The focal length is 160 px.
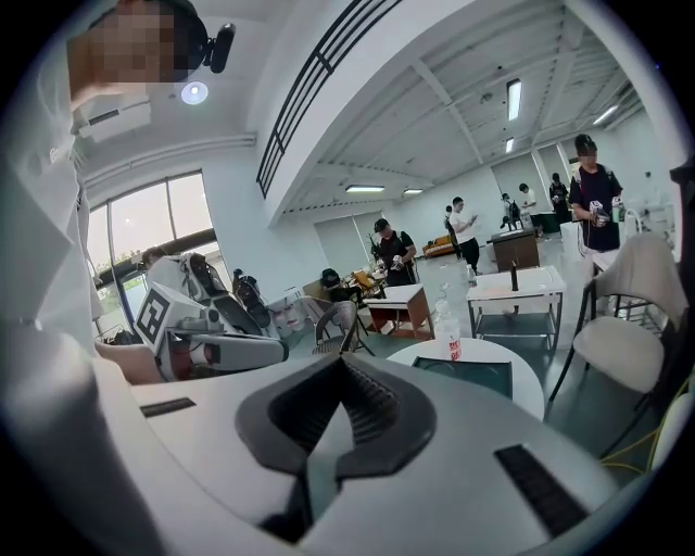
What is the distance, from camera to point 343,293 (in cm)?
391.8

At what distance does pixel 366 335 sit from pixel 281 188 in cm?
267.9

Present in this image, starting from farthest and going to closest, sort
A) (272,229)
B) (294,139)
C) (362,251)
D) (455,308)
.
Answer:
(362,251), (272,229), (455,308), (294,139)

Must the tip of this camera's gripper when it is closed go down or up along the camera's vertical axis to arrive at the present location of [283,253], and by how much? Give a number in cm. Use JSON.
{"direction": "up", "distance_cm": 50.6}

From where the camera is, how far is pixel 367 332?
7.388 ft

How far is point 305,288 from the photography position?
3.852 metres

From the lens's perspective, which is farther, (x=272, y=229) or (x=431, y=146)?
(x=272, y=229)

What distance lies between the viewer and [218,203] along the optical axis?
284.2 cm

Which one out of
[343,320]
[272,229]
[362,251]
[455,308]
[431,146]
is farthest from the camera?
[362,251]

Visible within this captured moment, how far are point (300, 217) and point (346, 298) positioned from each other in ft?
7.862

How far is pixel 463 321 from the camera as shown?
6.192 feet

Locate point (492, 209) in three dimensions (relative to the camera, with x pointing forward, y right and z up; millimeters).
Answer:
(3602, 4278, 1844)

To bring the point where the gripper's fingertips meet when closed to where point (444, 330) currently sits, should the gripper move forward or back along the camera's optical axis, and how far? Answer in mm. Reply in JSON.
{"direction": "forward", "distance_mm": 247}

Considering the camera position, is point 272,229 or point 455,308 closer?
point 455,308

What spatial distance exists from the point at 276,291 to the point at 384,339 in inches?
100.99

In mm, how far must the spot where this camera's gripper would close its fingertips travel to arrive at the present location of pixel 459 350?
418

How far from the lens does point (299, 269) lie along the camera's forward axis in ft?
12.738

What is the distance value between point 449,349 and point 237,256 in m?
3.795

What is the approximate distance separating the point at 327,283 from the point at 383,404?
13.443 ft

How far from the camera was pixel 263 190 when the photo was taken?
10.546 feet

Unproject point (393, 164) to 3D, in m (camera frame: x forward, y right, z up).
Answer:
(3.211, 1.105, 2.435)

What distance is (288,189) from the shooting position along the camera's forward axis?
7.728 feet

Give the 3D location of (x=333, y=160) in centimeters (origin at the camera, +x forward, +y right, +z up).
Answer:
(244.4, -17.8, 190.1)

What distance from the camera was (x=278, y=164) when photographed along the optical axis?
2.299 meters

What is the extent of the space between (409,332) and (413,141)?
3233mm

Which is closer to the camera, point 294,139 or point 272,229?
point 294,139

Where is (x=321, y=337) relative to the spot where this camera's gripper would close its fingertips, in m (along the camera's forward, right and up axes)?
(1.414, -0.212, -0.574)
